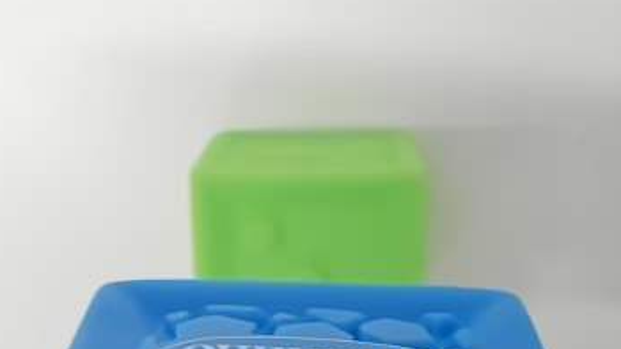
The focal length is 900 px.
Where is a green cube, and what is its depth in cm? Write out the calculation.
Pixel: (323, 206)
Opposite edges: (192, 206), (426, 206)
Size in the image = 426 - 192 = 234 px
Actual size ≈ 5.4 cm
Depth = focal length * actual size / size in the image = 900 * 5.4 / 234 = 20.8 cm
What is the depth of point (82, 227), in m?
0.261
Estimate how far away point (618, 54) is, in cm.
24.7
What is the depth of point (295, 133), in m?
0.253
